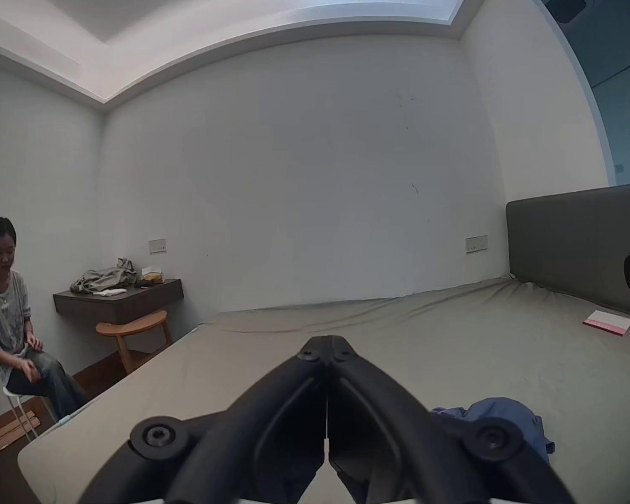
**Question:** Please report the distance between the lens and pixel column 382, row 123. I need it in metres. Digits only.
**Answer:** 1.313

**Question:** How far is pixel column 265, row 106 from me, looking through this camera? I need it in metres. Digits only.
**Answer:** 1.374

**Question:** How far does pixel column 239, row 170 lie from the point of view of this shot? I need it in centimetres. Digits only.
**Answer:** 143.4

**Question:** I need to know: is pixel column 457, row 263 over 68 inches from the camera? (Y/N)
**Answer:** N

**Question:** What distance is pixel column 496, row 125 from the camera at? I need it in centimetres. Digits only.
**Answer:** 116.6

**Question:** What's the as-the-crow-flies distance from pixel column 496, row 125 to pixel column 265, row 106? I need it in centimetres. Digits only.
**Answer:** 159.2

